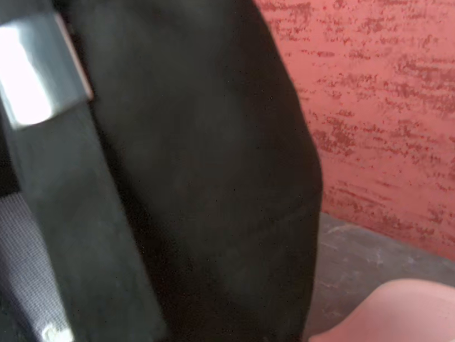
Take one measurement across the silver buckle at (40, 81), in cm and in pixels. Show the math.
True size: about 2.2 cm
Endpoints: (16, 20), (54, 117)
Apparent size = sqrt((54 - 16)^2 + (117 - 20)^2) = 104 px
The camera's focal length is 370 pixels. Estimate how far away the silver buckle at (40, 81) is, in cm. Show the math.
Distance = focal length * true size / apparent size = 370 * 2.2 / 104 = 7.8 cm
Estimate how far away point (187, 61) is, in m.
0.094
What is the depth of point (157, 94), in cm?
9.0
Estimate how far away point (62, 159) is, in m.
0.077
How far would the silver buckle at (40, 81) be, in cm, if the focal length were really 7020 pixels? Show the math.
Distance = focal length * true size / apparent size = 7020 * 2.2 / 104 = 148.5 cm
